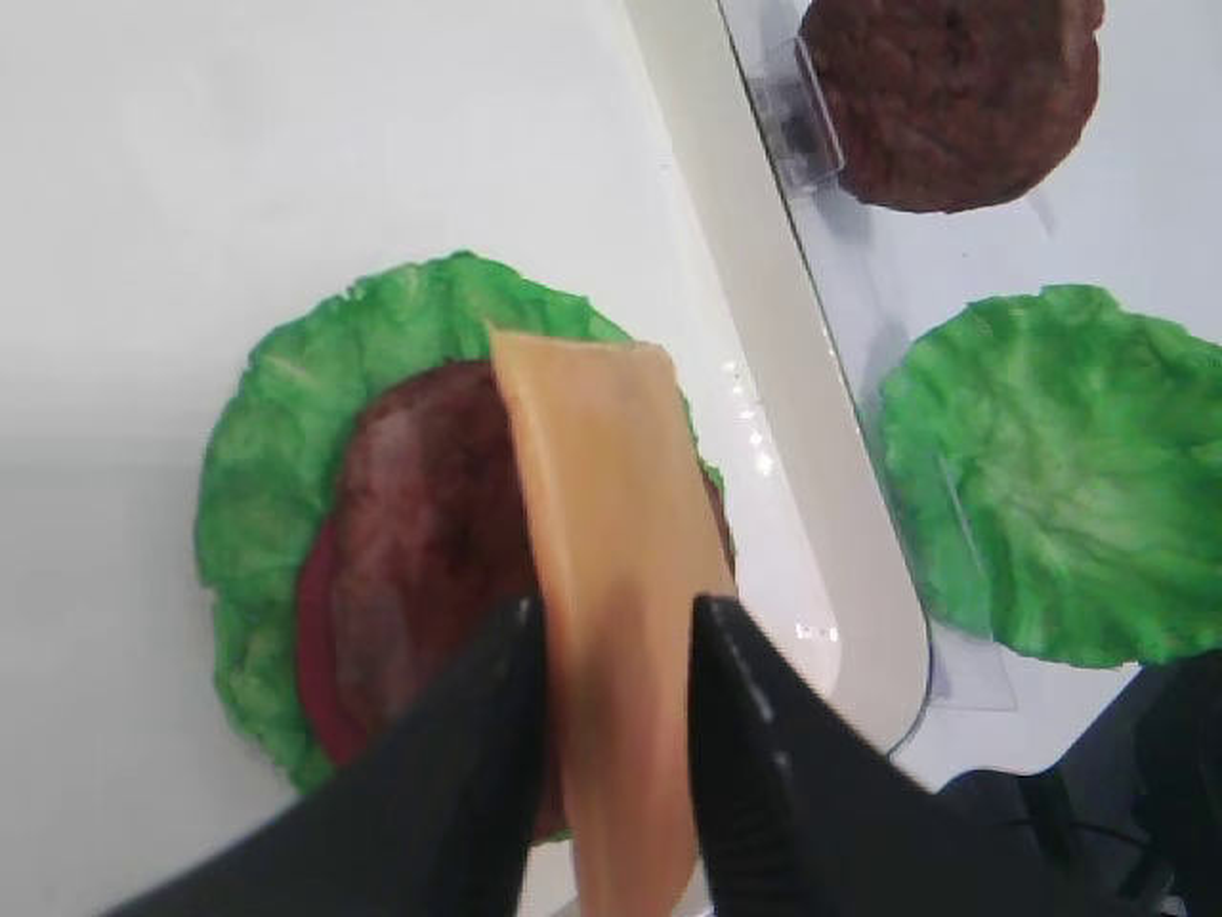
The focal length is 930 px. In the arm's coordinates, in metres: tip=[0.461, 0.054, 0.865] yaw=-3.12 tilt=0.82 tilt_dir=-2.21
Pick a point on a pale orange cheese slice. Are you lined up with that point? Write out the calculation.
Pale orange cheese slice: pixel (608, 621)
Spot straight below the gripper: (621, 634)
Offset right in the picture ≈ -0.002 m
Offset up in the picture ≈ 0.001 m
Picture right, in the arm's axes = (cos(yaw), sin(yaw)) = (cos(-3.12), sin(-3.12)) = (-1.000, -0.022)
Picture up, in the arm's axes = (-sin(yaw), cos(yaw)) = (0.022, -1.000)
Move = offset right * picture right + offset up * picture up = -0.002 * (-1.000, -0.022) + 0.001 * (0.022, -1.000) = (0.002, -0.001) m
Target = tip + move = (0.461, 0.054) + (0.002, -0.001) = (0.463, 0.053) m
Distance to move = sqrt(0.002^2 + (-0.001)^2) = 0.002 m
Lined up (within 0.02 m)? 0.002 < 0.02, so yes
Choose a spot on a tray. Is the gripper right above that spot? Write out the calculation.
Tray: pixel (214, 161)
Spot straight below the gripper: (621, 634)
Offset right in the picture ≈ -0.040 m
Offset up in the picture ≈ 0.095 m
Picture right, in the arm's axes = (cos(yaw), sin(yaw)) = (cos(-3.12), sin(-3.12)) = (-1.000, -0.022)
Picture up, in the arm's axes = (-sin(yaw), cos(yaw)) = (0.022, -1.000)
Move = offset right * picture right + offset up * picture up = -0.040 * (-1.000, -0.022) + 0.095 * (0.022, -1.000) = (0.042, -0.094) m
Target = tip + move = (0.461, 0.054) + (0.042, -0.094) = (0.503, -0.040) m
Distance to move = sqrt(0.042^2 + (-0.094)^2) = 0.103 m
Lined up (within 0.02 m)? 0.103 >= 0.02, so no
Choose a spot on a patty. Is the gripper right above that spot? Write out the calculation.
Patty: pixel (961, 100)
Spot straight below the gripper: (621, 634)
Offset right in the picture ≈ 0.142 m
Offset up in the picture ≈ 0.147 m
Picture right, in the arm's axes = (cos(yaw), sin(yaw)) = (cos(-3.12), sin(-3.12)) = (-1.000, -0.022)
Picture up, in the arm's axes = (-sin(yaw), cos(yaw)) = (0.022, -1.000)
Move = offset right * picture right + offset up * picture up = 0.142 * (-1.000, -0.022) + 0.147 * (0.022, -1.000) = (-0.139, -0.150) m
Target = tip + move = (0.461, 0.054) + (-0.139, -0.150) = (0.322, -0.096) m
Distance to move = sqrt((-0.139)^2 + (-0.150)^2) = 0.205 m
Lined up (within 0.02 m)? 0.205 >= 0.02, so no
